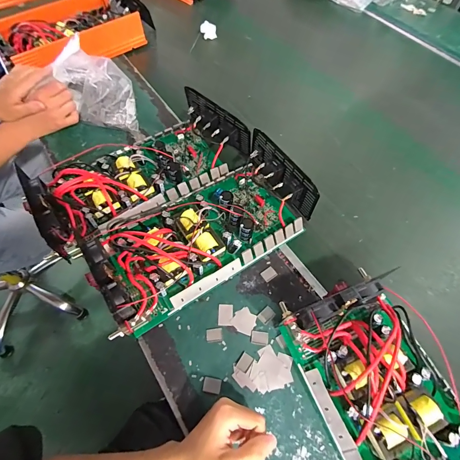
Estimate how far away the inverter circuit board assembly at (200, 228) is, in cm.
49.0
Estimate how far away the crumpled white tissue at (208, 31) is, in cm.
85.8
